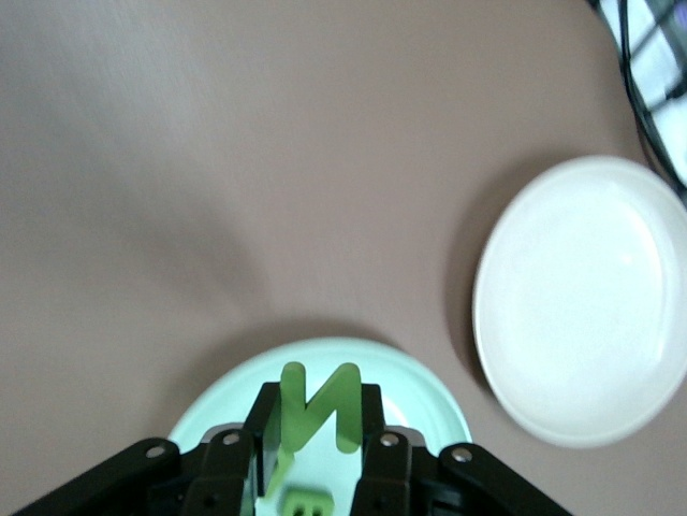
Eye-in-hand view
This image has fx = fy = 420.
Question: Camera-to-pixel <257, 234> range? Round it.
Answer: 25 centimeters

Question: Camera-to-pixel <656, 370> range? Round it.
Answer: 32 centimeters

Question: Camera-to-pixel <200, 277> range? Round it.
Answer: 24 centimeters

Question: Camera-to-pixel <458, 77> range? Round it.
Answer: 27 centimeters

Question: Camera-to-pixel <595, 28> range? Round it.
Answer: 30 centimeters

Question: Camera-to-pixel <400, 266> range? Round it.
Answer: 27 centimeters

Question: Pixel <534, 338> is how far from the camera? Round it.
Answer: 30 centimeters

